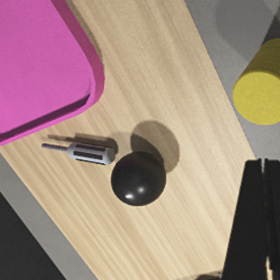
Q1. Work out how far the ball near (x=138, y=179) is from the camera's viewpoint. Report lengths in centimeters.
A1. About 28.9 centimeters.

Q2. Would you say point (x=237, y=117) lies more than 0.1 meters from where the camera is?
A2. Yes.

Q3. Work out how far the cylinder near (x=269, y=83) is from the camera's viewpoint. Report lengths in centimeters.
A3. About 17.1 centimeters.

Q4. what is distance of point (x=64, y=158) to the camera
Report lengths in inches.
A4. About 15.2 inches.

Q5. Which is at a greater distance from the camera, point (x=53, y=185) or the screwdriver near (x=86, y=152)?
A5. Point (x=53, y=185).

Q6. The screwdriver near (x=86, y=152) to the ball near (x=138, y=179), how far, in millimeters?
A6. About 72 millimeters.

